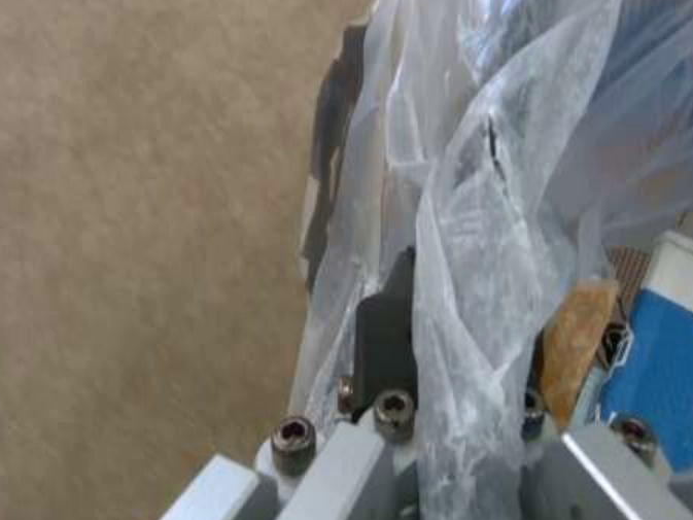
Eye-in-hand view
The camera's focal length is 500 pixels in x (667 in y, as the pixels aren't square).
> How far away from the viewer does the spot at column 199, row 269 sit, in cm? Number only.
45.5
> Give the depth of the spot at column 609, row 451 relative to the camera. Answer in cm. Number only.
7.9
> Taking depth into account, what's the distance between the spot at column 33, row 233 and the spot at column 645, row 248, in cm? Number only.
45.9
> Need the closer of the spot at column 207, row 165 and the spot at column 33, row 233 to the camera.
spot at column 33, row 233
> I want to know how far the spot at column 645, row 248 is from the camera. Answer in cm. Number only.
21.6
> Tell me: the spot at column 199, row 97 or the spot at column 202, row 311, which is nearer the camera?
spot at column 202, row 311
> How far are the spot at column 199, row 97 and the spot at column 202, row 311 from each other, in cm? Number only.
20.4
